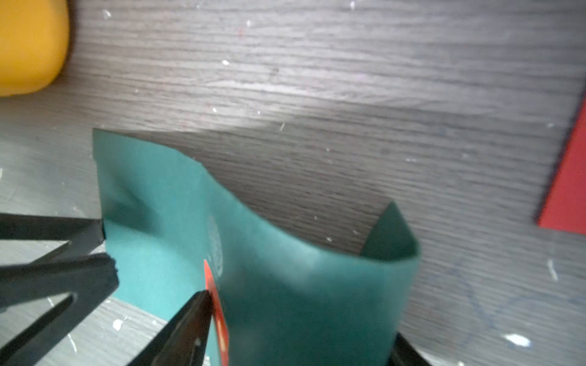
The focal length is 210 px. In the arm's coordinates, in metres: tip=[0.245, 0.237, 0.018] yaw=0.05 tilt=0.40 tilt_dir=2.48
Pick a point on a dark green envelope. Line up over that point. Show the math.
Dark green envelope: at (161, 205)
Where the gripper would land: (290, 290)
Gap right in the picture ≈ -0.071 m
Gap up in the picture ≈ 0.035 m
Picture right, in the arm's axes = (cos(yaw), sin(yaw)) = (cos(0.05), sin(0.05)) = (0.999, 0.050)
Picture up, in the arm's axes = (-sin(yaw), cos(yaw)) = (-0.050, 0.999)
Move = gap right × picture right + gap up × picture up = -0.071 × (0.999, 0.050) + 0.035 × (-0.050, 0.999) = (-0.073, 0.031) m
Goal = tip + move = (0.245, 0.237) + (-0.073, 0.031) = (0.172, 0.268) m
Distance to move = √((-0.073)² + 0.031²) = 0.079 m
Lined up already (within 0.02 m)? 0.079 ≥ 0.02, so no
